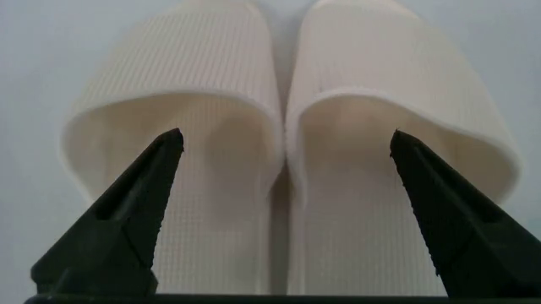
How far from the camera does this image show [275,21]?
233mm

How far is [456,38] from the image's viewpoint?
22.7cm

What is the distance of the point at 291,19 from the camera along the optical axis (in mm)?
232

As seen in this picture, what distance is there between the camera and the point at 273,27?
0.23 metres

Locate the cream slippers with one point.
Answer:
(228, 76)
